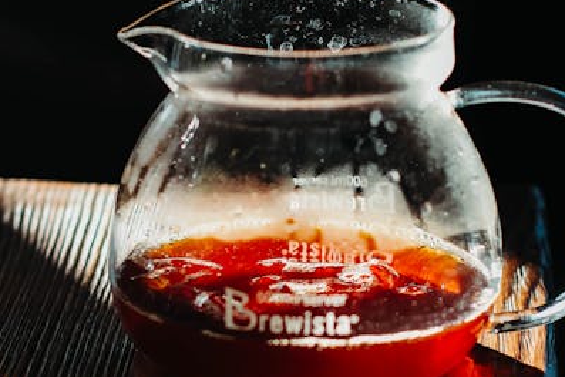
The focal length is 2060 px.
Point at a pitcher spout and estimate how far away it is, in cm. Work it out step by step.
Location: (155, 49)
Endpoints: (131, 24), (178, 86)
Span in the image = √((178 − 131)² + (86 − 24)²) = 78 px
Actual span ≈ 2.3 cm
Depth = focal length × actual span / span in the image = 2060 × 2.3 / 78 = 60.7 cm
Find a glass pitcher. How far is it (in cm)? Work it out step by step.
Location: (319, 195)
Endpoints: (118, 33), (524, 327)
Span in the image = √((524 − 118)² + (327 − 33)²) = 501 px
Actual span ≈ 14.9 cm
Depth = focal length × actual span / span in the image = 2060 × 14.9 / 501 = 61.3 cm
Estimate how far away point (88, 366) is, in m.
0.642
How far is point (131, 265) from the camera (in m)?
0.627
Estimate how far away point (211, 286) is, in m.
0.610
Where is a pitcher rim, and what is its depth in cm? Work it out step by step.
Location: (296, 53)
Endpoints: (117, 33), (453, 22)
Span in the image = √((453 − 117)² + (33 − 22)²) = 336 px
Actual span ≈ 9.7 cm
Depth = focal length × actual span / span in the image = 2060 × 9.7 / 336 = 59.5 cm
